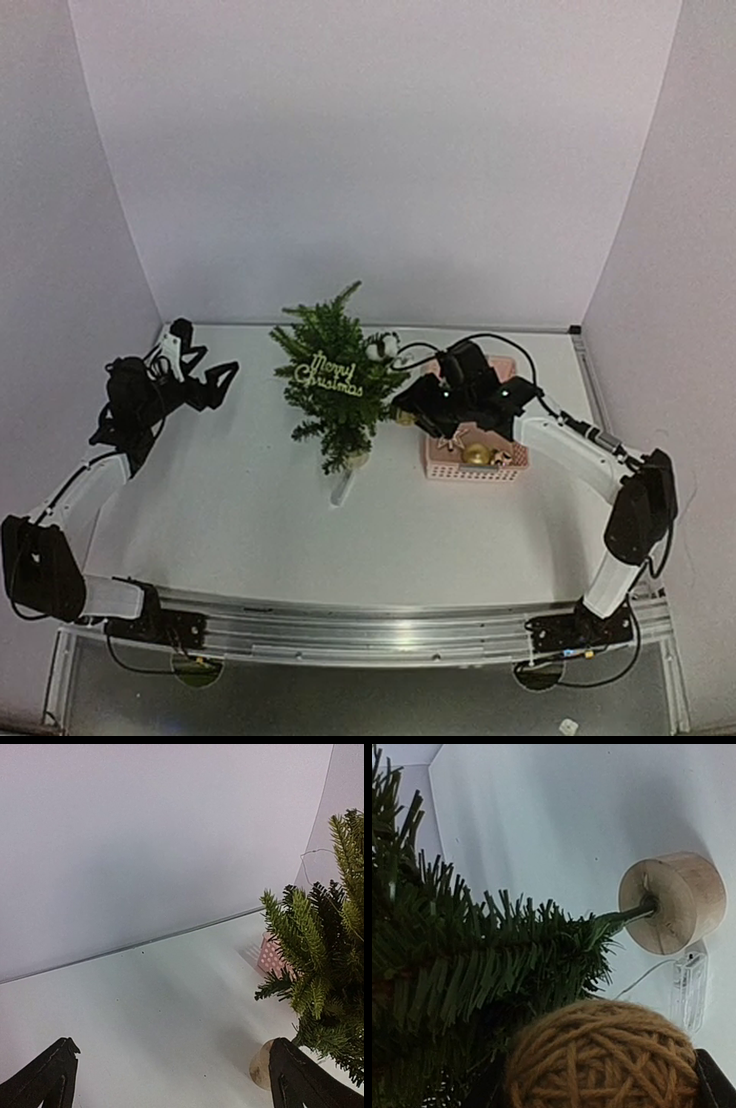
Seen from the camera, the brown twine ball near (604,1070) lies at a depth of 2.8 inches.
To aim the arm at the brown twine ball near (604,1070), jog it 0.0 inches to the right and 0.8 inches up.
